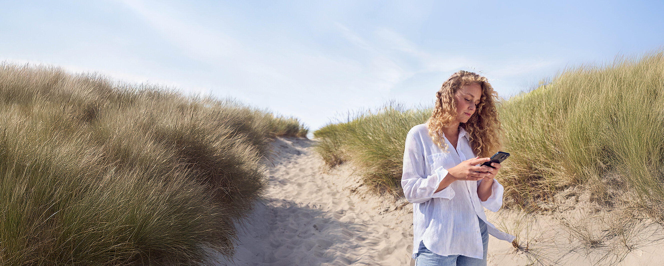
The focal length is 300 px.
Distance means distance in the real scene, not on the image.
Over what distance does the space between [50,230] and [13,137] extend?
1.11 metres

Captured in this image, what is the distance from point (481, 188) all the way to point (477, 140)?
1.12 feet

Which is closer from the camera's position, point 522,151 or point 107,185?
point 107,185

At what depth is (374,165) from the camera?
18.6 ft

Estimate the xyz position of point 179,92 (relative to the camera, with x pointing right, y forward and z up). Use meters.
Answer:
(-4.84, 9.64, 1.27)

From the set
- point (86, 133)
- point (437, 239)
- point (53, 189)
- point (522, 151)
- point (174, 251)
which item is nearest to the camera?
point (437, 239)

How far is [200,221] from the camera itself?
305 cm

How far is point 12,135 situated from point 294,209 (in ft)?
12.5

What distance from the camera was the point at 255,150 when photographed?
289 inches

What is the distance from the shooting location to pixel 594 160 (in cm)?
346

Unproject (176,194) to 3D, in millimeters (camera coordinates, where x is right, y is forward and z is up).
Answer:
(-1550, 3031, -608)

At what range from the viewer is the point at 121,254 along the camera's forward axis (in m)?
2.32

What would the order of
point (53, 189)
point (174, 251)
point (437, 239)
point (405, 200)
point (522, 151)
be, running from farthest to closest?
point (405, 200), point (522, 151), point (174, 251), point (53, 189), point (437, 239)

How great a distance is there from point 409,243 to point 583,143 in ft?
8.03

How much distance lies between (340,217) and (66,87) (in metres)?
5.83

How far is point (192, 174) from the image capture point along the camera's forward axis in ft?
13.0

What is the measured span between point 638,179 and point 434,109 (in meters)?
2.65

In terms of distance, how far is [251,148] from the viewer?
6.85 meters

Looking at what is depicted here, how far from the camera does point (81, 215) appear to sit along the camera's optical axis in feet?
6.97

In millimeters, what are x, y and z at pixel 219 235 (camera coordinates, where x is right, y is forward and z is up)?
(-1314, 3557, -1199)

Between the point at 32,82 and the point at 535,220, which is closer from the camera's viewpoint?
the point at 535,220

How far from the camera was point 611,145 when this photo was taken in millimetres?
3416
